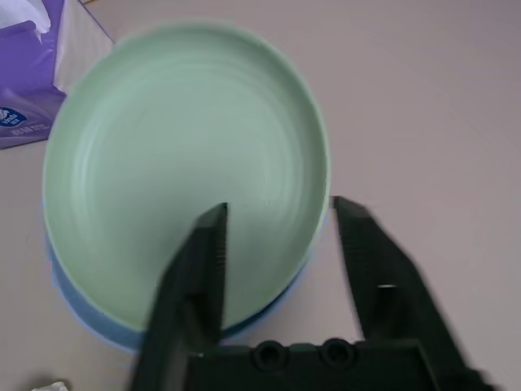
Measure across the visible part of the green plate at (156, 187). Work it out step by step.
True span ≈ 19.2 cm
Endpoints: (43, 201), (329, 166)
Span in the image = √((329 - 43)² + (201 - 166)²) = 288 px
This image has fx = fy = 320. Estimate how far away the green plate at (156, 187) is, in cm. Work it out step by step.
Depth = focal length × true span / span in the image = 320 × 19.2 / 288 = 21.3 cm
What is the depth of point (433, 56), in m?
0.223
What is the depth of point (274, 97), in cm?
21.2
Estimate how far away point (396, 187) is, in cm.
19.9
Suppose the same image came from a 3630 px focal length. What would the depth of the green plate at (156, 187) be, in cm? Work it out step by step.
Depth = focal length × true span / span in the image = 3630 × 19.2 / 288 = 242.0 cm
